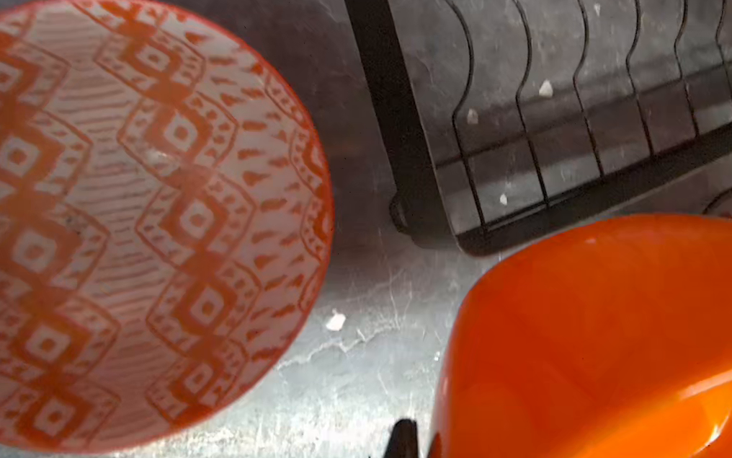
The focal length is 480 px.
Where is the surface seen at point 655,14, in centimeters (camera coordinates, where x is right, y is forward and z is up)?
(17.8, 26.6, 12.3)

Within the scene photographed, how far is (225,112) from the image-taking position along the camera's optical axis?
0.590 ft

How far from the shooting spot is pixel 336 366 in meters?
0.234

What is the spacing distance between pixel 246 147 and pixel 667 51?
0.255m

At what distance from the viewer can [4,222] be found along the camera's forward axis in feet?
0.562

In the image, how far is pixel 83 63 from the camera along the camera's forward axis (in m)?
0.161

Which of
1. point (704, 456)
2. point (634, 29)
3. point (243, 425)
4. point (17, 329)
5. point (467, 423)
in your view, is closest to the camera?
point (467, 423)

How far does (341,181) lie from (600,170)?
14.6 centimetres

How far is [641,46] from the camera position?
0.264 m

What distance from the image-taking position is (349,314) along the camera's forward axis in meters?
0.234

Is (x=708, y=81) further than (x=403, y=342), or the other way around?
(x=708, y=81)

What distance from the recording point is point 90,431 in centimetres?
15.0

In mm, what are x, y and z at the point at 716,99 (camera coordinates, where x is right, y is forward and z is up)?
(226, 279, 77)

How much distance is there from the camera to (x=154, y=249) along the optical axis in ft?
0.628

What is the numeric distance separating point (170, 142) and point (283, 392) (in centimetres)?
11.1

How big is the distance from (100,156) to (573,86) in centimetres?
22.6

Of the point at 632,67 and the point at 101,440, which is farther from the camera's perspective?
the point at 632,67
